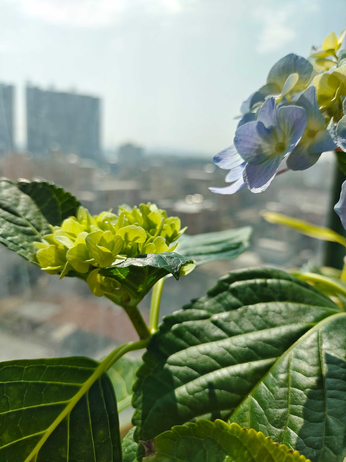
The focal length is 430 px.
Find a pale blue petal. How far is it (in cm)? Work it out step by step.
Pixel: (292, 124)
Opposite edges: (291, 106), (291, 150)
Apparent span = 150 - 106 = 44 px
Real span ≈ 1.7 cm
Depth = focal length * real span / apparent span = 430 * 1.7 / 44 = 16.6 cm
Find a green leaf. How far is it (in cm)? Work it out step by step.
Pixel: (145, 271)
Opposite edges: (100, 274), (191, 260)
Apparent span = sqrt((191 - 100)^2 + (274 - 260)^2) = 92 px
Real span ≈ 3.8 cm
Depth = focal length * real span / apparent span = 430 * 3.8 / 92 = 17.8 cm
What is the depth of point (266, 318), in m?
0.20
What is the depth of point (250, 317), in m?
0.20
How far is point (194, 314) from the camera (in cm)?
20.8
